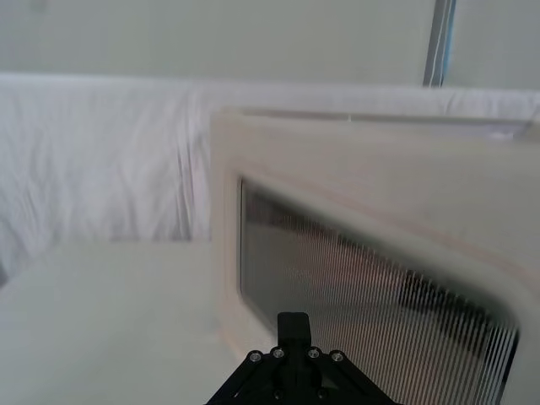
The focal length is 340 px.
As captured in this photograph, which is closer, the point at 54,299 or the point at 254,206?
the point at 254,206

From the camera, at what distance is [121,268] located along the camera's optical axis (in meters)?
0.53

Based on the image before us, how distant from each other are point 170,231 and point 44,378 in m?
0.40

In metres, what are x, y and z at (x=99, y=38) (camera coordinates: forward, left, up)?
(0.799, 0.415, 0.399)

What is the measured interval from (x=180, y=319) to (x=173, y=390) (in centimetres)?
10.7

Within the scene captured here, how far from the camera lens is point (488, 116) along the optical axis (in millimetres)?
685

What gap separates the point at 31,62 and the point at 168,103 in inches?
17.29

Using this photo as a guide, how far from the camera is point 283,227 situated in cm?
24.7

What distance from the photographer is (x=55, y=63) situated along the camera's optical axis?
2.634ft

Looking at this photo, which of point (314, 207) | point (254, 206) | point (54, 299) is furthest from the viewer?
point (54, 299)

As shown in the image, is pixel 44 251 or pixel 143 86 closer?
pixel 143 86

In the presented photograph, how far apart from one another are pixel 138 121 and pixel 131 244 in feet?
0.77

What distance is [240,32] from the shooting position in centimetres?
83.8

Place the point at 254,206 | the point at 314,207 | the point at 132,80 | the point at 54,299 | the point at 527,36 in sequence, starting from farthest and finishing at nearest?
the point at 527,36, the point at 132,80, the point at 54,299, the point at 254,206, the point at 314,207

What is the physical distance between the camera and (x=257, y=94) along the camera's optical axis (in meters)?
0.65

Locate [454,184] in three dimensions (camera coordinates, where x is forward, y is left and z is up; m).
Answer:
(0.146, -0.080, 0.008)

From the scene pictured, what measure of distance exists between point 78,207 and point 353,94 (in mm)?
596

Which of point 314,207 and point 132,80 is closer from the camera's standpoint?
point 314,207

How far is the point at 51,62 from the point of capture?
0.80 meters

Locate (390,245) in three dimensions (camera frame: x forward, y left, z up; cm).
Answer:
(17.2, -6.1, -2.1)

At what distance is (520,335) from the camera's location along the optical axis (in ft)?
0.41

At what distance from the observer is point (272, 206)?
0.26 m

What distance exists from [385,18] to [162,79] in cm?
59.8
